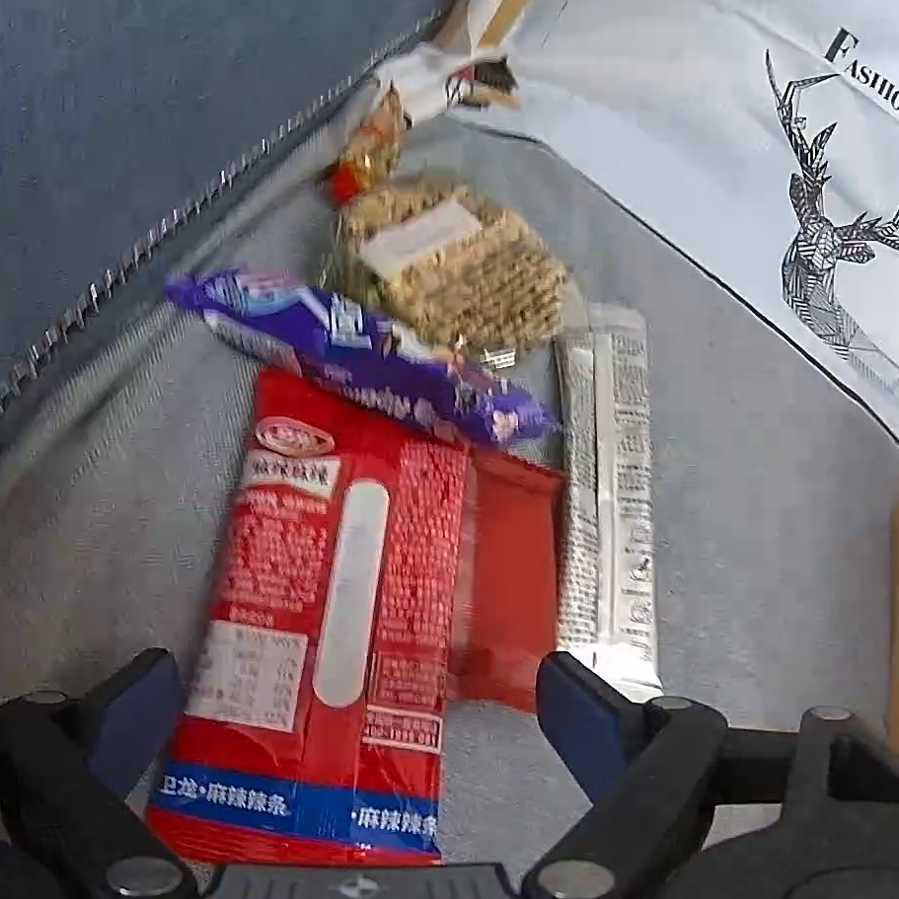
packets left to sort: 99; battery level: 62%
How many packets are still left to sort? There are 99 packets left to sort.
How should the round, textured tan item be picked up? Gently, without crushing it
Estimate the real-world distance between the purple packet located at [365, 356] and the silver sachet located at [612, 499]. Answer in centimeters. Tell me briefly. Roughly 9.3 centimetres.
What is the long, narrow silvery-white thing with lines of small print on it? It is a slim sealed wrapper, seen from the side with its lengthwise seam.
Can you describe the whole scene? Several packaged items, mostly in bright wrappers, lie together on a grey fabric surface beside a zipper. A white bag printed with a geometric deer is at the upper right. Two dark gripper fingers reach in from the bottom.
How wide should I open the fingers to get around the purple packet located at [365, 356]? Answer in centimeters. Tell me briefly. roughly 2.3 centimetres
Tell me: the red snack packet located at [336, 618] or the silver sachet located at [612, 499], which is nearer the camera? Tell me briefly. The closer one is the red snack packet.
